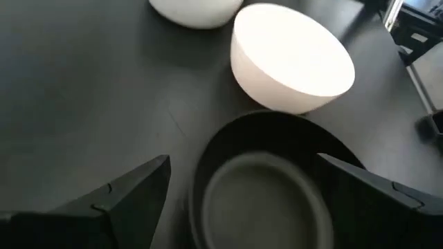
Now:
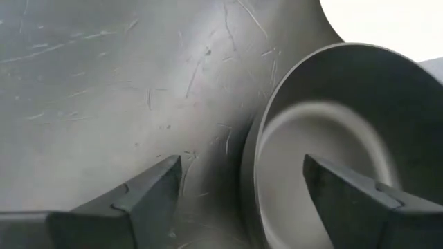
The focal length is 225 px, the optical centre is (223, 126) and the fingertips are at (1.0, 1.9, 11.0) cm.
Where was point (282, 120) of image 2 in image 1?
[226, 170]
